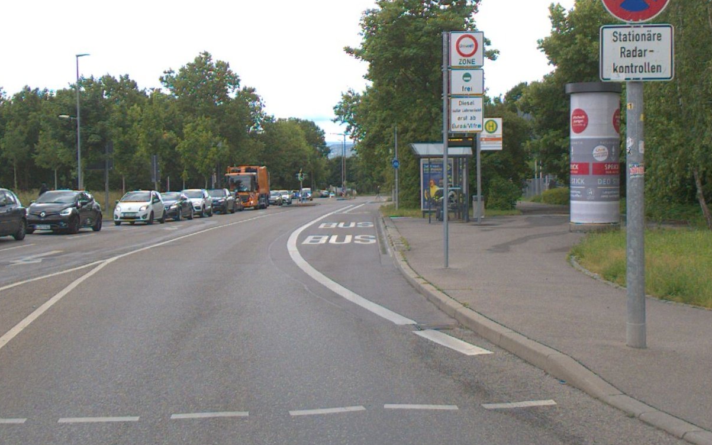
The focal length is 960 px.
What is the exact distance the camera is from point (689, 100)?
23.4 m

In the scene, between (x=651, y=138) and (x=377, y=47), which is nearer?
(x=651, y=138)

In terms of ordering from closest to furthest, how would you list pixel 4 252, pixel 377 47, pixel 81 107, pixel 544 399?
1. pixel 544 399
2. pixel 4 252
3. pixel 377 47
4. pixel 81 107

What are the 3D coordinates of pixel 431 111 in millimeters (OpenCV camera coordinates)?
(3363, -4703, 42331)

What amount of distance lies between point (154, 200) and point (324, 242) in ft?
61.4

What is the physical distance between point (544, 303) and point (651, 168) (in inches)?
530

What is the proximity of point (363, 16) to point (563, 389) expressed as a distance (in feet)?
120

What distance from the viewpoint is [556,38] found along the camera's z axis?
1711 inches

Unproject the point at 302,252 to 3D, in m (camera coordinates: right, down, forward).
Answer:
(-1.24, 0.66, 22.30)

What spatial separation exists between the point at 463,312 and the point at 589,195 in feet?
58.2

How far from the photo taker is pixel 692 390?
6.91m

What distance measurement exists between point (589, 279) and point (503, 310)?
14.4 feet

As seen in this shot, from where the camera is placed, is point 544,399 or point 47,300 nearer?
point 544,399

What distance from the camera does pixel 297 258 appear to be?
20.4 meters

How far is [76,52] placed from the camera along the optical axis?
1898 inches

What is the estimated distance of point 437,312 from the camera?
1155 centimetres

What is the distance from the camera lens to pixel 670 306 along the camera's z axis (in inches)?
468

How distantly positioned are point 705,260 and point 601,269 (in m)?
2.15

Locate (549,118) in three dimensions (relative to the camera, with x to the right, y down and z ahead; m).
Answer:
(9.41, -4.81, 46.29)

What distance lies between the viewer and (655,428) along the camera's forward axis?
6.09 m

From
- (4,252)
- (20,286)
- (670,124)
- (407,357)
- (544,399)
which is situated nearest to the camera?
(544,399)

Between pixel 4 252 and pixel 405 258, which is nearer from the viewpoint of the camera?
pixel 405 258

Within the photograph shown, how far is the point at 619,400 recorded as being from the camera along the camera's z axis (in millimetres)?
6720
